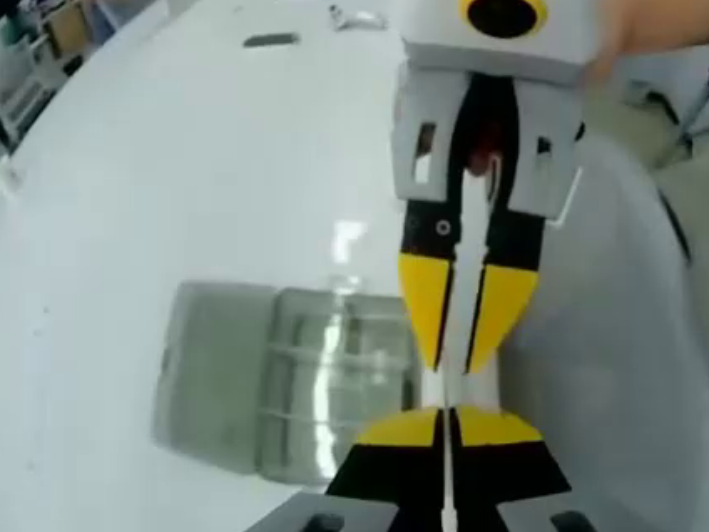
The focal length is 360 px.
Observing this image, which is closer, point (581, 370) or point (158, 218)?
point (581, 370)

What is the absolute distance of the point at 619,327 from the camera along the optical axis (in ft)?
0.734

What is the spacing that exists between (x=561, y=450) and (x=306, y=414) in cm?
22.9

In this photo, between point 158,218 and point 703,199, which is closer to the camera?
point 703,199

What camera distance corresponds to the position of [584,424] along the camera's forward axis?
0.772ft

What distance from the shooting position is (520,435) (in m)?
0.078

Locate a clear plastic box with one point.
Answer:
(283, 383)

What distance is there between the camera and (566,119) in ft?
0.380

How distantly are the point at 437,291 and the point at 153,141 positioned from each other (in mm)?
556

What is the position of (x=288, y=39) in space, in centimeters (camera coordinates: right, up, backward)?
(-15.8, 44.1, -59.9)

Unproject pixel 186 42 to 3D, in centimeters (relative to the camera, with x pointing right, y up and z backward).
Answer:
(-44.9, 51.9, -67.2)

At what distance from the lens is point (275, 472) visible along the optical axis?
0.246 meters

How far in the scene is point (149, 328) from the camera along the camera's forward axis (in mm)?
347

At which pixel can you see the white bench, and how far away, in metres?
(141,199), 0.434 metres

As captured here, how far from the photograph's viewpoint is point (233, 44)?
0.626 metres

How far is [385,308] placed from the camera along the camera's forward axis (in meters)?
0.308

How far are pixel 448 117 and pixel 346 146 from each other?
0.325 meters

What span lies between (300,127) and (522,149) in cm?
39.9
